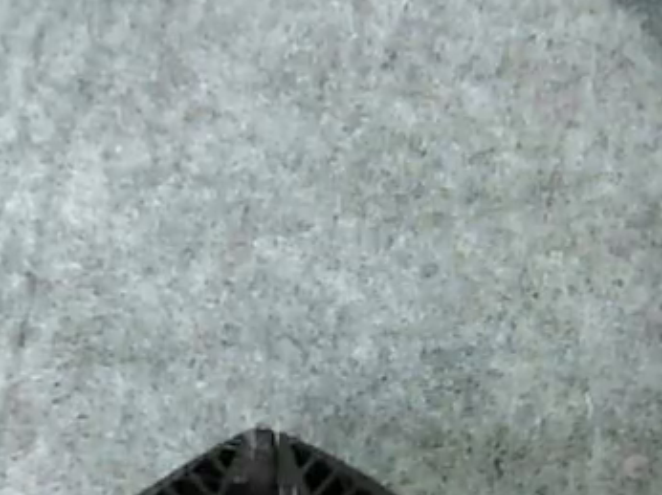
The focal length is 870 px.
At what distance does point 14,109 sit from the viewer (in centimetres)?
14.9

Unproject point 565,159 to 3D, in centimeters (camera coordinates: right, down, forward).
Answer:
(3.7, -1.4, 13.9)

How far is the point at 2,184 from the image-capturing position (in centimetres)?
14.7

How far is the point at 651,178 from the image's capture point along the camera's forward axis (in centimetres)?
13.7

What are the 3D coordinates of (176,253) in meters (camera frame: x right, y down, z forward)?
(-0.025, 0.001, 0.142)

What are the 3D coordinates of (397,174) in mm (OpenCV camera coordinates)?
(11, -12, 141)

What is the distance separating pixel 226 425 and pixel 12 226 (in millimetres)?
50

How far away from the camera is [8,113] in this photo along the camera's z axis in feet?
0.488

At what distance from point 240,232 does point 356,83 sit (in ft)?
0.101

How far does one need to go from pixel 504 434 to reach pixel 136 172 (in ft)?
0.240

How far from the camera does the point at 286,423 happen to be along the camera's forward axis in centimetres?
13.6

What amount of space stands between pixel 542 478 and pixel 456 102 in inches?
2.39

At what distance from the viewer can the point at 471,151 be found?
14.0cm

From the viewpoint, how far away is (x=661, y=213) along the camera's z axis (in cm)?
13.6

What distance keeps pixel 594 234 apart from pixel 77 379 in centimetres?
8.6

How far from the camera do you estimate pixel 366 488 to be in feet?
0.352

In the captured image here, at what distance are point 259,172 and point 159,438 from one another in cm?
4.6

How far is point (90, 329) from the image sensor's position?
0.465ft
